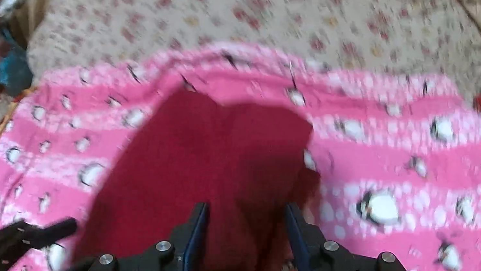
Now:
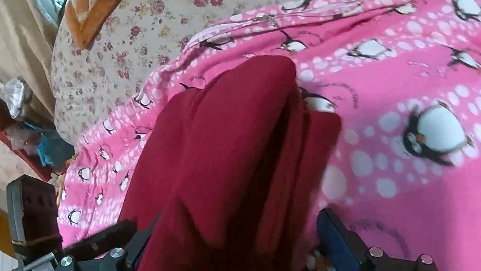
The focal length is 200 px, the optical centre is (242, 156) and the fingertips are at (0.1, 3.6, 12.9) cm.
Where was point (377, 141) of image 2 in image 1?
[339, 201]
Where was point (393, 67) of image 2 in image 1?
[365, 153]
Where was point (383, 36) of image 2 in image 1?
[367, 124]
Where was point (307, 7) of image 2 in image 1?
[324, 75]
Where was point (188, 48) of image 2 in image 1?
[209, 51]
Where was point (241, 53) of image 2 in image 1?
[251, 80]
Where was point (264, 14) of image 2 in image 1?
[288, 60]
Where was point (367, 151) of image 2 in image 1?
[332, 205]
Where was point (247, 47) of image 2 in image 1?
[259, 79]
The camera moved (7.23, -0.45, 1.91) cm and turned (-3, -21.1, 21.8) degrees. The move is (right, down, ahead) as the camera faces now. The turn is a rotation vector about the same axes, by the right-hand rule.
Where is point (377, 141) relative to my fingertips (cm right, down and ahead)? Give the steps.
In image 1: (339, 201)
Lens distortion: noticeable, but triangulation still works here
Without the rotation = (339, 201) rotated by (3, 21.1, -21.8) degrees = (466, 135)
Parallax in x = 466 - 377 = 89 px
Pixels from centre = 466 - 242 = 224 px
Depth = (focal length * move right - pixels from centre * move ahead) / parallax = (200 * 7.23 - 224 * 1.91) / 89 = (1446 - 427.84) / 89 = 1018.16 / 89 = 11.4 cm
Right of the camera ~ 9.2 cm
Down from the camera ~ -1.0 cm
From the fingertips = (right, down, depth) - fingertips = (9.2, -1.0, 11.4) - (0.1, 3.6, 12.9) = (9.1, -4.6, -1.5) cm
Is that point where the fingertips would close? no
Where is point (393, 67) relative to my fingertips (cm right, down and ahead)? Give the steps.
In image 1: (365, 153)
Lens distortion: too large to triangulate
Estimated depth ~ 13.5 cm
Right of the camera ~ 14.3 cm
Down from the camera ~ -8.5 cm
From the fingertips = (right, down, depth) - fingertips = (14.3, -8.5, 13.5) - (0.1, 3.6, 12.9) = (14.2, -12.1, 0.6) cm
Is that point where the fingertips would close? no
